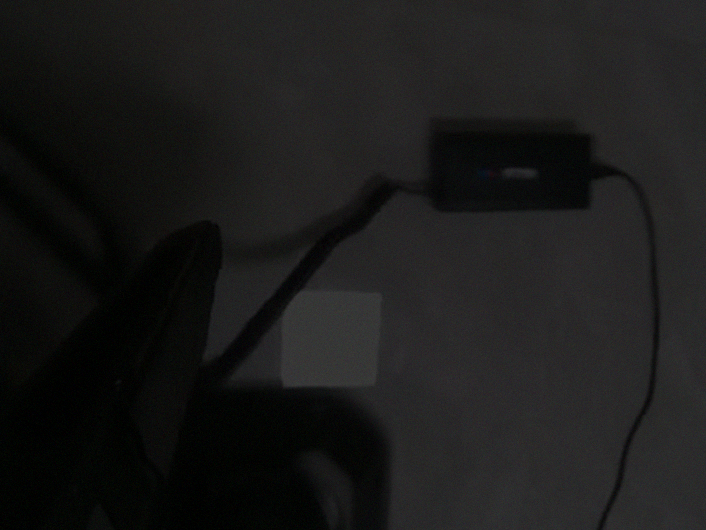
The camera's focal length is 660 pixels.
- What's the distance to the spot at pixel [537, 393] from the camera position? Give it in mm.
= 880
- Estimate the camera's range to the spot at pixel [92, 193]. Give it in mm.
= 744
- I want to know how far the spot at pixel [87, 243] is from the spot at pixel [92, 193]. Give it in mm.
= 55
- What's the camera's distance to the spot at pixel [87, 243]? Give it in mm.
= 750
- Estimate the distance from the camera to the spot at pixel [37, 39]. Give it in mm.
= 706
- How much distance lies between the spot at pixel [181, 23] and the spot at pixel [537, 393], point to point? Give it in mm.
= 631
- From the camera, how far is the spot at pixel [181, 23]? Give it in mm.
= 727
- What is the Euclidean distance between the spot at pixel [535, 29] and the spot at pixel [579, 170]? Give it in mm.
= 186
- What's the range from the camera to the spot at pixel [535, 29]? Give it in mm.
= 806
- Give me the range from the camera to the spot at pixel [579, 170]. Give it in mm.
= 807
